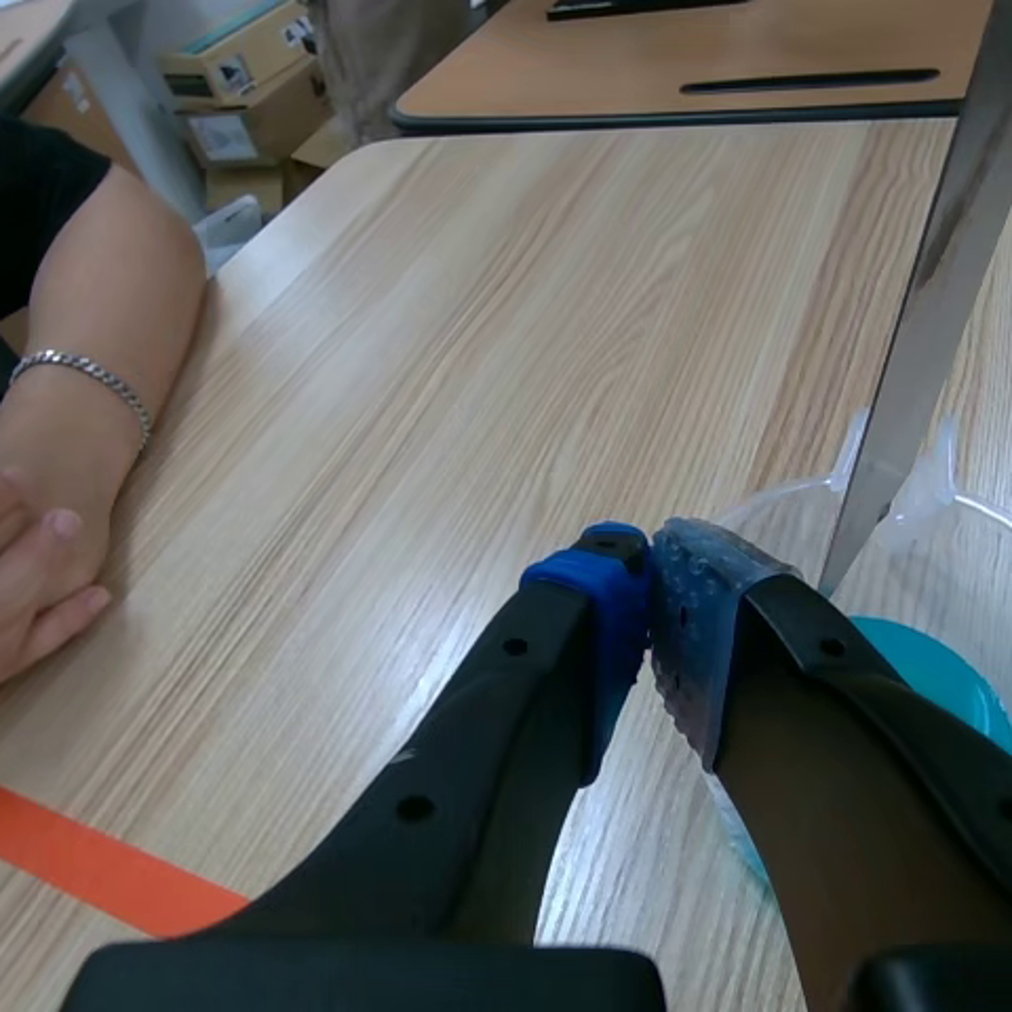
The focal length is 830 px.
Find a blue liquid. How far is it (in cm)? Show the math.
Position in the image: (930, 669)
Edges: (853, 618), (1008, 720)
Span in the image = sqrt((1008 - 853)**2 + (720 - 618)**2) = 186 px
Actual span ~ 4.9 cm
Depth = focal length * actual span / span in the image = 830 * 4.9 / 186 = 21.9 cm
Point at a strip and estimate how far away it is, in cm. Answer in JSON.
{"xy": [144, 890], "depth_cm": 26.6}
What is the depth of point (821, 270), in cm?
42.0
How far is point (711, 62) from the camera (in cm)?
62.6
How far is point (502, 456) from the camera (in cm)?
37.4
